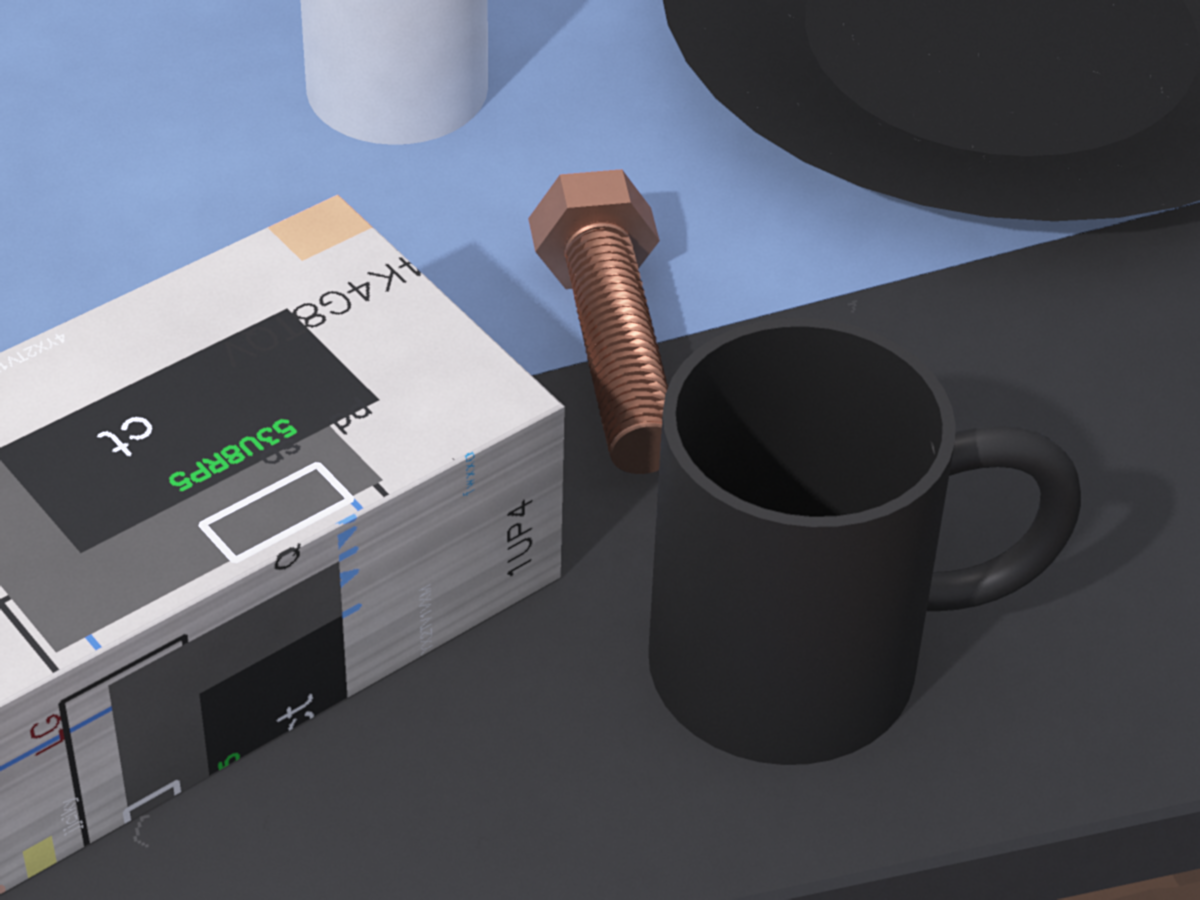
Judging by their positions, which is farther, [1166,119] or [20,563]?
[1166,119]

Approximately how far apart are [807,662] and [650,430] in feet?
0.327

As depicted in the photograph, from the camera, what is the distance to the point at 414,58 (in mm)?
829

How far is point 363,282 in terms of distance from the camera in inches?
28.08

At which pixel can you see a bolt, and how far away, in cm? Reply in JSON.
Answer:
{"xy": [610, 302], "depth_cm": 76.9}

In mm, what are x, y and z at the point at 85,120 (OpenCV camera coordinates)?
(-157, -101, 855)

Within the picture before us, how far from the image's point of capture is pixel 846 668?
0.668 m

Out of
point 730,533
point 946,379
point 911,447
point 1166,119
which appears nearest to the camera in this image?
point 730,533

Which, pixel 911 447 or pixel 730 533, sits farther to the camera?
pixel 911 447

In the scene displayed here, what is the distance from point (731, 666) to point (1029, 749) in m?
0.083

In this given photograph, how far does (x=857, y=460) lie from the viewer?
0.700 m

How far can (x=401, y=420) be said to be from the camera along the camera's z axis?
67.9 cm

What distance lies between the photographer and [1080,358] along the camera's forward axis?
795 mm

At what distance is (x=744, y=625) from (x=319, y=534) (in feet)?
0.334

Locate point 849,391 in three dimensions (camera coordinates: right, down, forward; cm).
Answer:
(6.1, -1.4, 68.6)

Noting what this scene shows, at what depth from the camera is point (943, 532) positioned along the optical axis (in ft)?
2.450

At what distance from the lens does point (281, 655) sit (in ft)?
2.205

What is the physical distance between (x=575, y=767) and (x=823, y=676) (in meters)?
0.068
